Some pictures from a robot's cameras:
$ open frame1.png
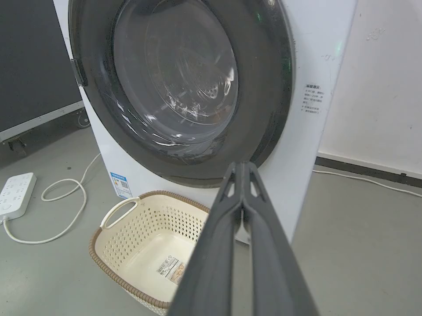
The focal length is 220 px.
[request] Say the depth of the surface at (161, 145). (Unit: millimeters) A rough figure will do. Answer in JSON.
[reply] {"estimate_mm": 531}
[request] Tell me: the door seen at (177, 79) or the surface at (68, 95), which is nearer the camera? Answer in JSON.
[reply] {"estimate": "door seen at (177, 79)"}
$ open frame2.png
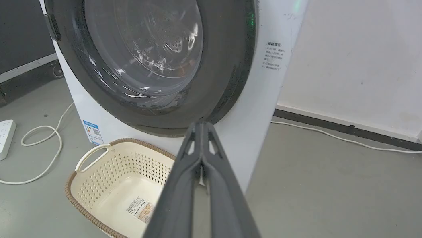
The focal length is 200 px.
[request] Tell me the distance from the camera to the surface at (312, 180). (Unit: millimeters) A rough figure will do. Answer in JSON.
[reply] {"estimate_mm": 735}
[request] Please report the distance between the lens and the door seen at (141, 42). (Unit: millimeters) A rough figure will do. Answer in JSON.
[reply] {"estimate_mm": 454}
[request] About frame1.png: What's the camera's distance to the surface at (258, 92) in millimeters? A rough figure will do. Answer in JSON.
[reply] {"estimate_mm": 341}
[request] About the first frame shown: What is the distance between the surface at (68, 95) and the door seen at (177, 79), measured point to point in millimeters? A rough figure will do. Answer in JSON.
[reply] {"estimate_mm": 1004}
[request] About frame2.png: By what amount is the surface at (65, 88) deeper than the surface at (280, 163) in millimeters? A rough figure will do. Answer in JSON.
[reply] {"estimate_mm": 328}
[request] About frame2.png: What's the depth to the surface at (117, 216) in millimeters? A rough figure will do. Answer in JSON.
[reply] {"estimate_mm": 558}
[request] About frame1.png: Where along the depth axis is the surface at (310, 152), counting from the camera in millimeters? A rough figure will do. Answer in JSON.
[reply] {"estimate_mm": 383}
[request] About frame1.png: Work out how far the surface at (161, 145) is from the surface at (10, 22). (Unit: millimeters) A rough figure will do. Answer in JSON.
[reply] {"estimate_mm": 940}
